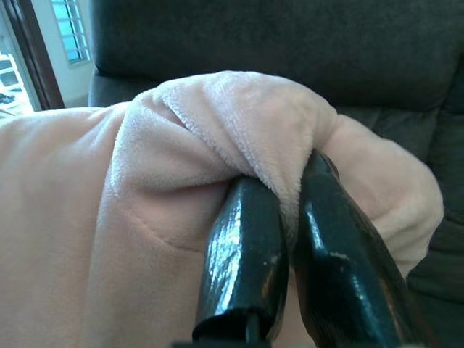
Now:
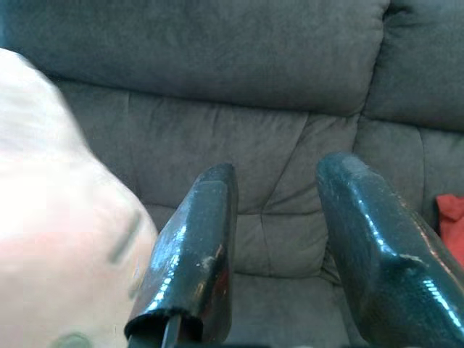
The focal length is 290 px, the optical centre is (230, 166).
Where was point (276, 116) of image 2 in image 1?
[348, 111]
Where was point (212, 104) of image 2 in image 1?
hidden
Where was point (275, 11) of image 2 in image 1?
[349, 4]
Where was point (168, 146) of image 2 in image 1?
hidden
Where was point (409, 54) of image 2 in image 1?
out of view
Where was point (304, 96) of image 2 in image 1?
[378, 89]
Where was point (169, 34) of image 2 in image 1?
[244, 34]
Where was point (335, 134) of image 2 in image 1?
[411, 130]
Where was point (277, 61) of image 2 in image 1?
[350, 55]
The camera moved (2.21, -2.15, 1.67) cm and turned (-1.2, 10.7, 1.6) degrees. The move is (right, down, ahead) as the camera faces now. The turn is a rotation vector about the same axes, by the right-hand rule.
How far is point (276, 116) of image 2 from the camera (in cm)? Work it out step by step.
Match in image 1: (348, 111)
Lens distortion: small
Without the rotation = (348, 111) rotated by (1.2, -10.7, -1.6) degrees = (287, 105)
Shift in x = 287 - 276 = 11 px
Pixels from centre = 287 - 230 = 57 px
Depth = (focal length * move right - pixels from centre * move ahead) / shift = (290 * 2.21 - 57 * 1.67) / 11 = (640.9 - 95.19) / 11 = 545.71 / 11 = 49.6 cm
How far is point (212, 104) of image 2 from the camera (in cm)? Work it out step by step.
Match in image 1: hidden, so can't triangulate
Estimated depth ~ 48.2 cm
